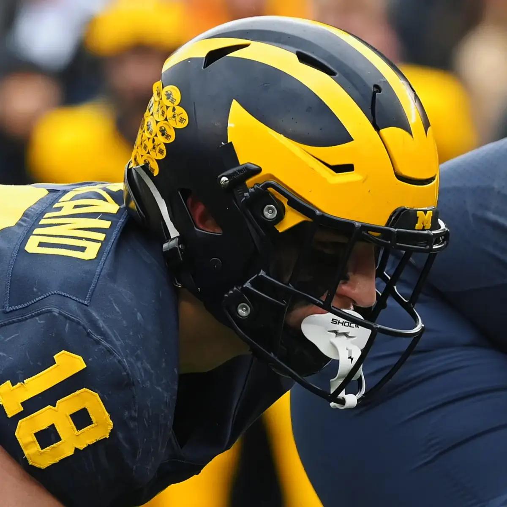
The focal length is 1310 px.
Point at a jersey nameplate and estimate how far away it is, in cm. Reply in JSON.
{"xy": [66, 246], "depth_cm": 107.8}
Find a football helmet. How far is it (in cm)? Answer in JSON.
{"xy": [289, 187], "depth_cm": 109.6}
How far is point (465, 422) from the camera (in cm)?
128.8
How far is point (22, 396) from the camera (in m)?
1.011
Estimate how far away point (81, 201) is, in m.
1.161
